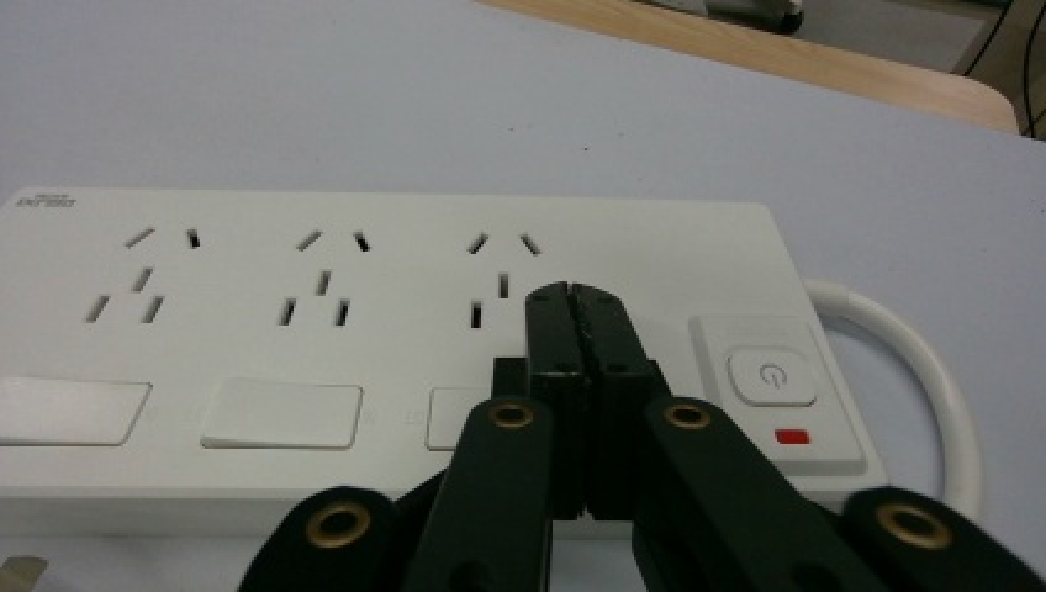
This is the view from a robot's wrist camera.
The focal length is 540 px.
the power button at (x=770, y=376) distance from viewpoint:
4.5 in
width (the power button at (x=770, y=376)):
0.7 in
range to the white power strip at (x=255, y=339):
4.7 in
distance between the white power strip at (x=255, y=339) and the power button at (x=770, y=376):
4.4 in
